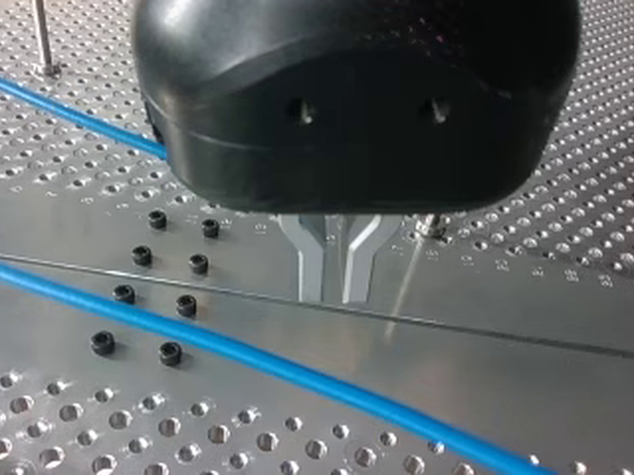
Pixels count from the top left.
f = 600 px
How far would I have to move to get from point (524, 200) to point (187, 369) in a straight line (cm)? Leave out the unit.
25.0
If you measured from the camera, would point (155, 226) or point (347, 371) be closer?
point (347, 371)
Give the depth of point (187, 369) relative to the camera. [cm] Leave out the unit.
26.4
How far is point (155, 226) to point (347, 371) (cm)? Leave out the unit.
13.5
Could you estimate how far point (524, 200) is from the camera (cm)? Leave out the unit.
40.1
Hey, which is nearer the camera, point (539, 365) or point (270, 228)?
point (539, 365)
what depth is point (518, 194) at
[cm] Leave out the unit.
40.5
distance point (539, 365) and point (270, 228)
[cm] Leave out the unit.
15.8
